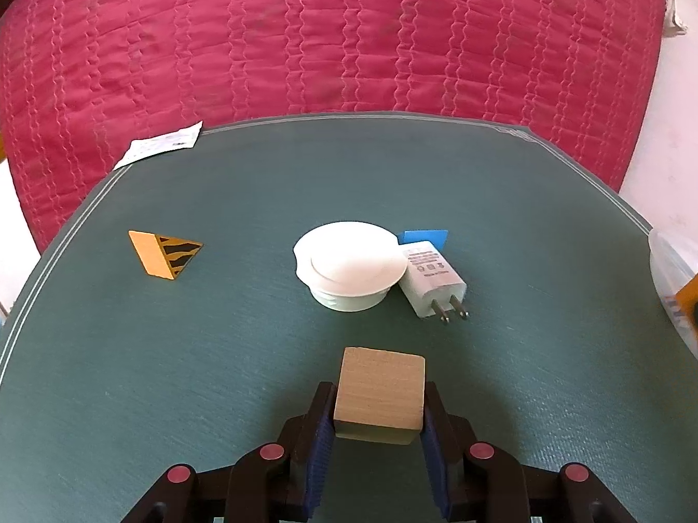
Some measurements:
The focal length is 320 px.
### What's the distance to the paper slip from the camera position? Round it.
38 centimetres.

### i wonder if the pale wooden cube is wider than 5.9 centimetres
No.

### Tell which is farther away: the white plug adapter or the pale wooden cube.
The white plug adapter.

